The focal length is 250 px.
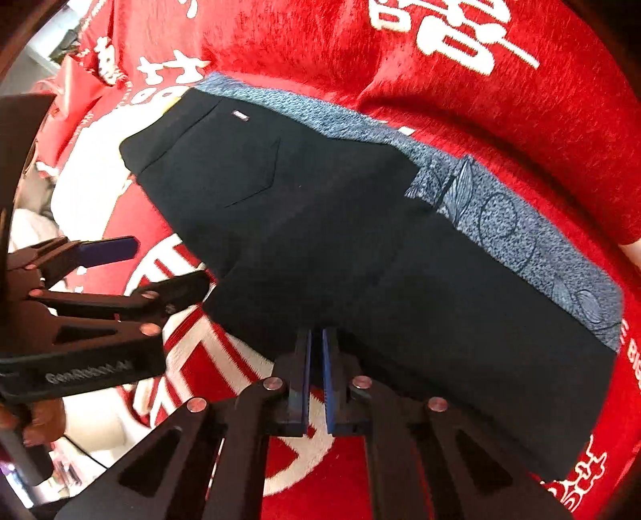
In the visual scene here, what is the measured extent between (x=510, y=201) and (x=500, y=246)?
4.7 cm

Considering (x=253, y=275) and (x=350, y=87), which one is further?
(x=350, y=87)

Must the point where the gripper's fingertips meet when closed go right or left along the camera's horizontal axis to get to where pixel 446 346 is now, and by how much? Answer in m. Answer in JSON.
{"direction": "right", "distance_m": 0.084}

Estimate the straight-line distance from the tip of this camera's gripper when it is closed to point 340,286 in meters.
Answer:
0.045

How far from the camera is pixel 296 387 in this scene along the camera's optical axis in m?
0.084

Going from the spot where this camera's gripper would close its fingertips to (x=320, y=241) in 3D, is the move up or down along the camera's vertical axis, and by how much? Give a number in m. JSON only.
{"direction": "up", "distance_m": 0.058}

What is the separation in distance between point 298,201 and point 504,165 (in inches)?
8.43

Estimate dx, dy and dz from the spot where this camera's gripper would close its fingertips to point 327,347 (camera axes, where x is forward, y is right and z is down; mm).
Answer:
(-19, 5, -1)

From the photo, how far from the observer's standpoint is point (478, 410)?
11.7cm

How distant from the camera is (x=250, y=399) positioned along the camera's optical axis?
0.073 m

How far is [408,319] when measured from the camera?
14.9 cm

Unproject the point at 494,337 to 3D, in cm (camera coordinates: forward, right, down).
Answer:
(13.3, 12.4, 4.6)

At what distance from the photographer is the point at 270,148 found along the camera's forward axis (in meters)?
0.212

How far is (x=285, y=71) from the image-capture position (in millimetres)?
250

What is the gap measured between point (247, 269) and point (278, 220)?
0.045 m

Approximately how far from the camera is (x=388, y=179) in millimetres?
186

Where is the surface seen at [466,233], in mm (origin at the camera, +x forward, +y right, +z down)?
(160, 115, -29)

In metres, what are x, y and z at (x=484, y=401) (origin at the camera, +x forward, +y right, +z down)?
(0.118, 0.113, 0.087)

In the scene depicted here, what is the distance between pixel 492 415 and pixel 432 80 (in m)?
0.276

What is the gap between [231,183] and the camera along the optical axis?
21.0cm

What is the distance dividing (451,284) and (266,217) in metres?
0.148

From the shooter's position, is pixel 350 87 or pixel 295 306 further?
pixel 350 87

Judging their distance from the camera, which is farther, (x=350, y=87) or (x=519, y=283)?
(x=350, y=87)

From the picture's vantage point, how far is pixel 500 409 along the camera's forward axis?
0.112 meters

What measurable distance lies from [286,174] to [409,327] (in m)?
0.160
